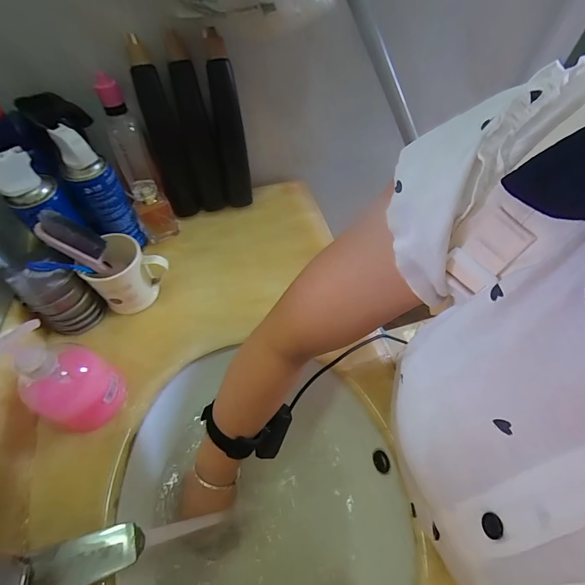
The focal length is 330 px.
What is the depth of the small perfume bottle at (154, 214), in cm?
56.1
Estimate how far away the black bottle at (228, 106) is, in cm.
58.1
